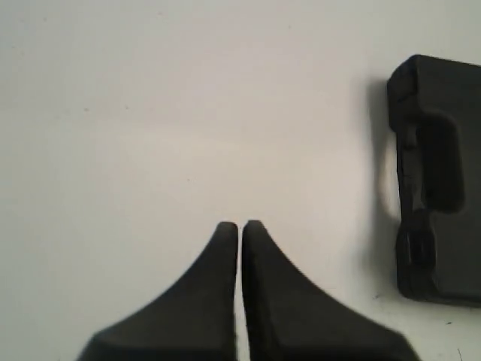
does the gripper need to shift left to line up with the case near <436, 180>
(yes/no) No
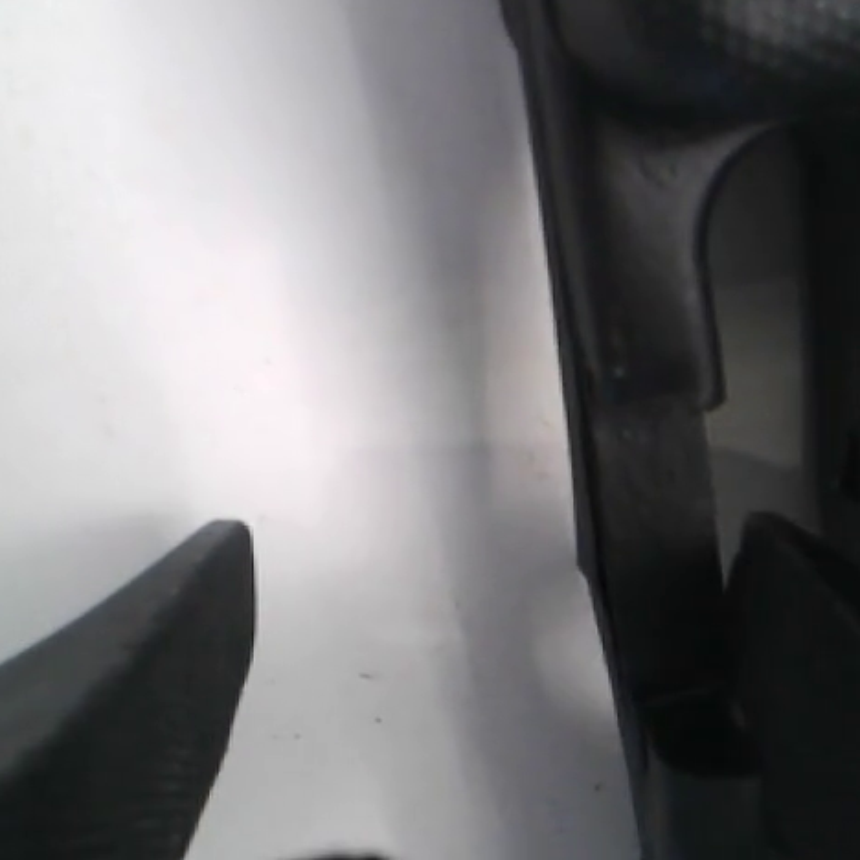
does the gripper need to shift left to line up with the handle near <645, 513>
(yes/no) No
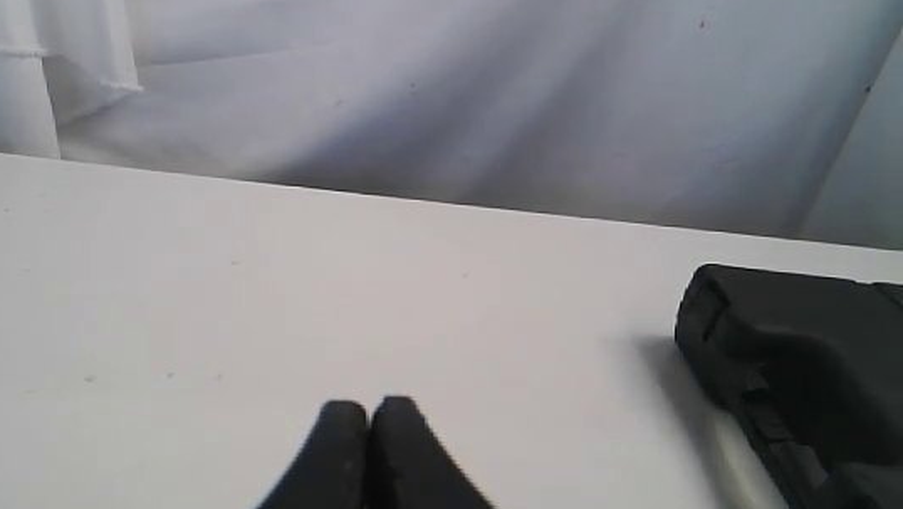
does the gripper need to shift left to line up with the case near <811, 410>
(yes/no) No
